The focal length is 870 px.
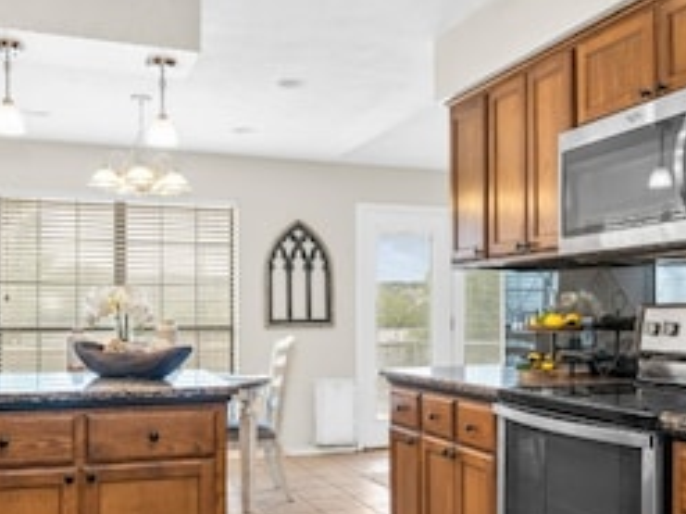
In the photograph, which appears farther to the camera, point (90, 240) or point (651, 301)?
point (90, 240)

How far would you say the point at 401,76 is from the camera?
4.71m

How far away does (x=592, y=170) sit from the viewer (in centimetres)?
295

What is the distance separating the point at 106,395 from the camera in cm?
279

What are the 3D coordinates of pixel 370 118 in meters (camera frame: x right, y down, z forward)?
(0.19, -0.88, 5.64)

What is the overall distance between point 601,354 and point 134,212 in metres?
4.48

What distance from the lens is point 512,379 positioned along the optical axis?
3.22 m

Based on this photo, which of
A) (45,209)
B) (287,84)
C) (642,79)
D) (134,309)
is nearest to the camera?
(642,79)

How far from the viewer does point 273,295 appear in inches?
282

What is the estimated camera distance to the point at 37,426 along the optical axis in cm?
273

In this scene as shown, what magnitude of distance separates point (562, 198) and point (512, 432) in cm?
89

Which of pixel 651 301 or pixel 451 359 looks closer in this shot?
pixel 651 301

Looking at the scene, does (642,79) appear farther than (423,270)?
No

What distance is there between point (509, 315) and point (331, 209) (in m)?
3.16

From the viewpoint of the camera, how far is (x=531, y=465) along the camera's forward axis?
2631 mm

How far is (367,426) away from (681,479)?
5465 millimetres

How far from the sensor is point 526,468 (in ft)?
8.75

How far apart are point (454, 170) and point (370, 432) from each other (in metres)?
3.86

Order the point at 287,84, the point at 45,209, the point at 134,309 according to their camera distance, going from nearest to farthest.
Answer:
1. the point at 134,309
2. the point at 287,84
3. the point at 45,209

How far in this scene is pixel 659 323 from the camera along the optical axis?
2.92m

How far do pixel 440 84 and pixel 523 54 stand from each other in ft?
2.41

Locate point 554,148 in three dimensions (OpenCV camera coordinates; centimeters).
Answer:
(79, -40, 323)

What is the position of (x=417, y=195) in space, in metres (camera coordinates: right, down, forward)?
(0.67, -0.53, 7.70)
